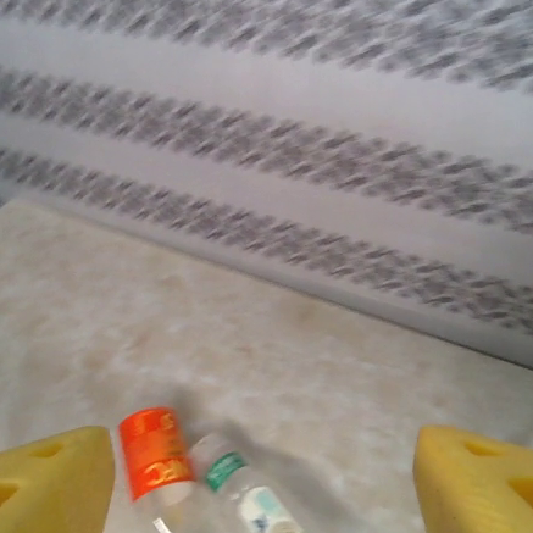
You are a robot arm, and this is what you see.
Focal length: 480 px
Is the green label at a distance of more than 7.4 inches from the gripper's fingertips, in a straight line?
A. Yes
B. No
A. Yes
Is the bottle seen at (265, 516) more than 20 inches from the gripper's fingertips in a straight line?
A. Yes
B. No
B. No
